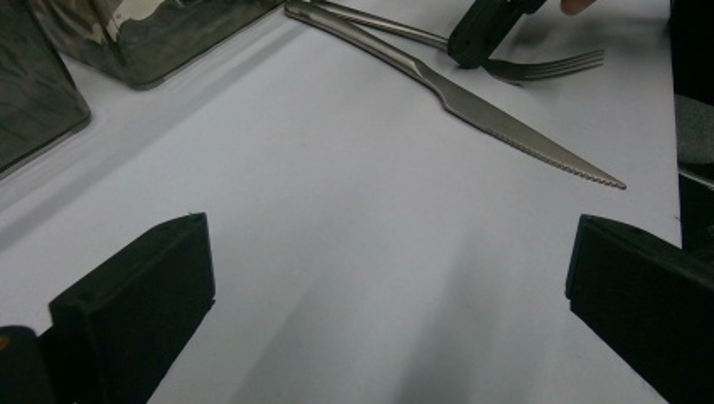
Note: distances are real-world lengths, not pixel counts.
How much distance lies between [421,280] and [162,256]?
0.097m

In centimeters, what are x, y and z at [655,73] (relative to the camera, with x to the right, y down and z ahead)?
(20.4, -8.8, 24.7)

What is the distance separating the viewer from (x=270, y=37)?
0.760 ft

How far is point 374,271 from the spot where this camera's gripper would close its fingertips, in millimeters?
33

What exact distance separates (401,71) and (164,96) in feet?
0.441

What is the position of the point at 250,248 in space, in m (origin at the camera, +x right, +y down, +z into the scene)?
(-0.041, 0.018, 0.141)

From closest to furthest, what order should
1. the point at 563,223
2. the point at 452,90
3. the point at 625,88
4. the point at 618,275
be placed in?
the point at 618,275, the point at 563,223, the point at 452,90, the point at 625,88

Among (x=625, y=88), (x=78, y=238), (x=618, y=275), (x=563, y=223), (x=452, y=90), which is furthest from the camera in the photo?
(x=625, y=88)

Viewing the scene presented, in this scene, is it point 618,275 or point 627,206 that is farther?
point 627,206

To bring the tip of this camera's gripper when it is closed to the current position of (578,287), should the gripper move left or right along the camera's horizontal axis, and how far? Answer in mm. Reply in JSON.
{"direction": "right", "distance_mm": 40}

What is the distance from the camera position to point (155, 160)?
0.534ft

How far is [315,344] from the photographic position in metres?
0.122

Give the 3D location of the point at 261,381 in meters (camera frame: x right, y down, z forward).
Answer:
(-0.030, 0.056, 0.114)

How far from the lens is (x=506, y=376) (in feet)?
0.402

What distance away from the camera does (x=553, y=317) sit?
0.448 feet

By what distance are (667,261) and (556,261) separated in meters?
0.093

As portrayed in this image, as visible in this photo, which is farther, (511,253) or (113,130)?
(113,130)

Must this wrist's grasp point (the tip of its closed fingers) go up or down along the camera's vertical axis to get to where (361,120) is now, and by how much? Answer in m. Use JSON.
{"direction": "up", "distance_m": 0.050}

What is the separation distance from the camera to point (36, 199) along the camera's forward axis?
14.5cm

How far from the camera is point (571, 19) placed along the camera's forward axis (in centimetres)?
28.7

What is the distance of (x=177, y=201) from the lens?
0.495 ft

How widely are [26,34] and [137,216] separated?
78 millimetres

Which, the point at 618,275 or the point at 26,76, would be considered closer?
the point at 618,275

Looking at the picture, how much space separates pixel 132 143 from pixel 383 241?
12.3 cm

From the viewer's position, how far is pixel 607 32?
27.9 centimetres

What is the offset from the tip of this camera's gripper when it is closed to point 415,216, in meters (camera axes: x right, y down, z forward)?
(0.015, -0.001, 0.045)

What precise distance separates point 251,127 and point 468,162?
4.30 inches
